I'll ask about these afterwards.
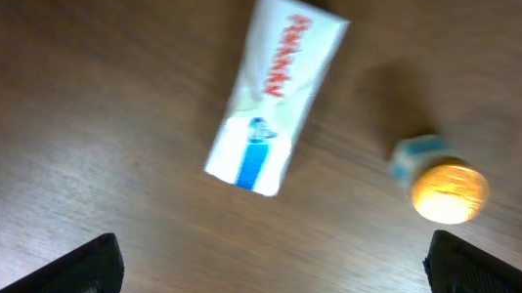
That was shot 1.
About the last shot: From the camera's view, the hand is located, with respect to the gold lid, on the left.
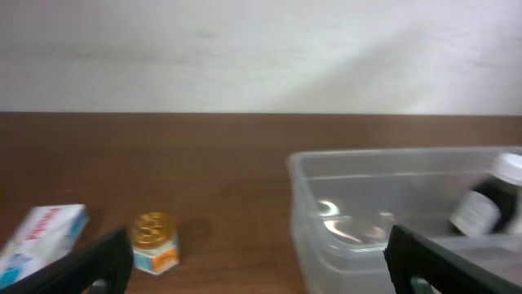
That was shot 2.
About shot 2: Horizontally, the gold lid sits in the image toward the left.
